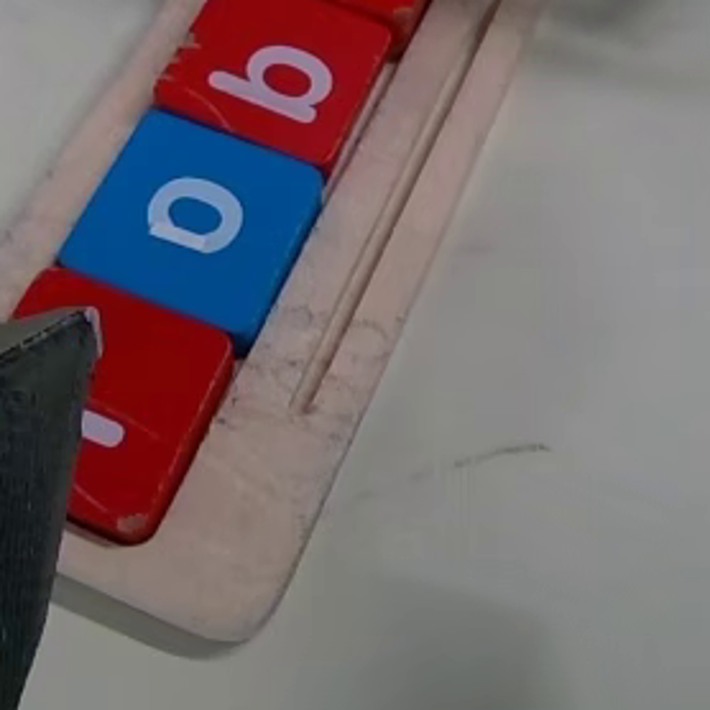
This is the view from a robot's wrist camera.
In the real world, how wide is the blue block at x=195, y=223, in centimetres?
3.1 cm
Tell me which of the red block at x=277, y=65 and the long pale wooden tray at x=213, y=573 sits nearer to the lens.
the long pale wooden tray
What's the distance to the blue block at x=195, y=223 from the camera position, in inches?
5.9 in
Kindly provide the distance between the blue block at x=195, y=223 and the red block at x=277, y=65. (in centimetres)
3.1 cm
